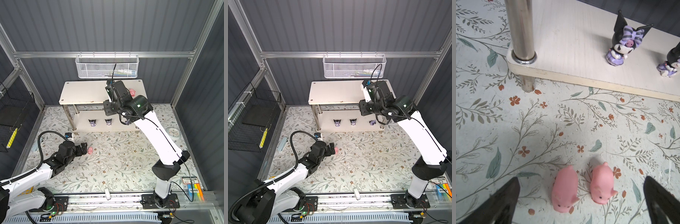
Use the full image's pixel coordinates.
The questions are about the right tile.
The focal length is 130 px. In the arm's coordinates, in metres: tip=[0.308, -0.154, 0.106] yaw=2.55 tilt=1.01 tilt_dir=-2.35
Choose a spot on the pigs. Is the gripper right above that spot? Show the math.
Pigs: at (564, 188)
Where the gripper would land: (564, 186)
Offset right in the picture ≈ 0.001 m
Offset up in the picture ≈ -0.002 m
Picture right, in the arm's axes = (cos(yaw), sin(yaw)) = (cos(2.55), sin(2.55)) = (-0.830, 0.558)
Picture up, in the arm's axes = (-sin(yaw), cos(yaw)) = (-0.558, -0.830)
Move = offset right · picture right + offset up · picture up = 0.001 · (-0.830, 0.558) + (-0.002) · (-0.558, -0.830) = (0.000, 0.002) m
Target = tip + move = (0.308, -0.154) + (0.000, 0.002) = (0.308, -0.152) m
Distance to move = √(0.000² + 0.002²) = 0.002 m
Lined up (within 0.02 m)? 0.002 < 0.02, so yes
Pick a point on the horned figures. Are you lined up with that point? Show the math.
Horned figures: at (625, 42)
Where the gripper would land: (564, 186)
Offset right in the picture ≈ 0.058 m
Offset up in the picture ≈ 0.154 m
Picture right, in the arm's axes = (cos(yaw), sin(yaw)) = (cos(2.55), sin(2.55)) = (-0.830, 0.558)
Picture up, in the arm's axes = (-sin(yaw), cos(yaw)) = (-0.558, -0.830)
Move = offset right · picture right + offset up · picture up = 0.058 · (-0.830, 0.558) + 0.154 · (-0.558, -0.830) = (-0.134, -0.095) m
Target = tip + move = (0.308, -0.154) + (-0.134, -0.095) = (0.174, -0.249) m
Distance to move = √((-0.134)² + (-0.095)²) = 0.164 m
Lined up (within 0.02 m)? 0.164 ≥ 0.02, so no
